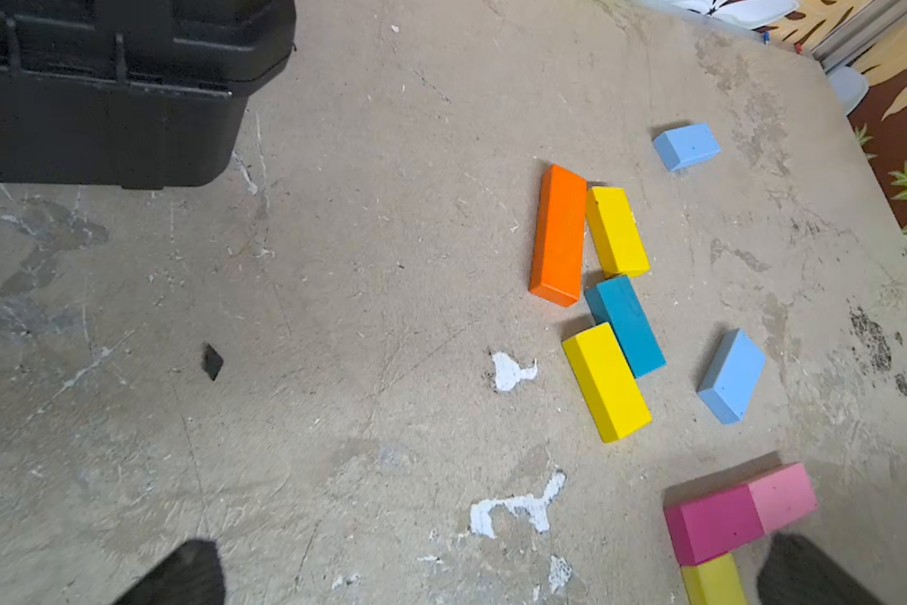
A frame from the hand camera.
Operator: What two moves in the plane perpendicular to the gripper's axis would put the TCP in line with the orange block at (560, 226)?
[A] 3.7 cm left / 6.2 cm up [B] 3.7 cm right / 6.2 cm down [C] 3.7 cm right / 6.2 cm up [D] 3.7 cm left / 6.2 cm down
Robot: B
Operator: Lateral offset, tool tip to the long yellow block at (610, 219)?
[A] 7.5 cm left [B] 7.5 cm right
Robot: B
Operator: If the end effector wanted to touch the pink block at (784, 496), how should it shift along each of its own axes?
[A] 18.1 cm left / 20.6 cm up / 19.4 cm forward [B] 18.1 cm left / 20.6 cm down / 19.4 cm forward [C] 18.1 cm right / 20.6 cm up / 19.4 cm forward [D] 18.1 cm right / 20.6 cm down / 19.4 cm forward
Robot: D
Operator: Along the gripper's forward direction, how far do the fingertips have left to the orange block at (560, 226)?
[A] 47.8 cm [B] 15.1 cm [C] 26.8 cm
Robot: C
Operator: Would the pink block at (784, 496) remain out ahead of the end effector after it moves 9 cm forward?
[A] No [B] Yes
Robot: B
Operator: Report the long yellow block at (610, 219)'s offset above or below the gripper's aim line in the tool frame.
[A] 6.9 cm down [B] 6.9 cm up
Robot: A
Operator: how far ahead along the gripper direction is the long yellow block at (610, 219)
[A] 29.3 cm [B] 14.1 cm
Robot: A
